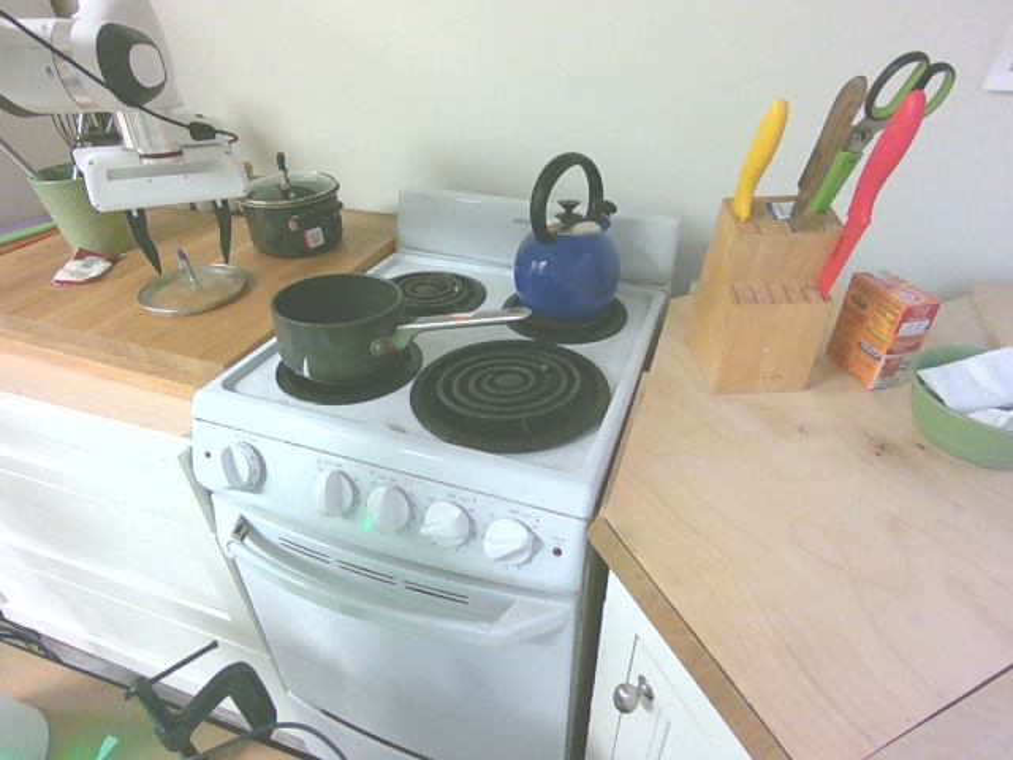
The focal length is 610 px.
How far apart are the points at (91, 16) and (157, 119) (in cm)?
12.6
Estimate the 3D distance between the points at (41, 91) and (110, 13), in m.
0.115
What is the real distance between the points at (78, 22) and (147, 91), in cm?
8.4
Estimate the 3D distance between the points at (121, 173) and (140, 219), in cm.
6.2
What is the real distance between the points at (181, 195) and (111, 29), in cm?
22.0
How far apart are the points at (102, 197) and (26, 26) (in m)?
0.208
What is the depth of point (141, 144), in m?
0.781
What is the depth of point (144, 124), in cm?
77.1
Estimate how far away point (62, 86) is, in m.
0.668
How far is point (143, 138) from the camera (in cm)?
77.8
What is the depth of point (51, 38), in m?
0.650
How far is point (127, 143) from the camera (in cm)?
78.4
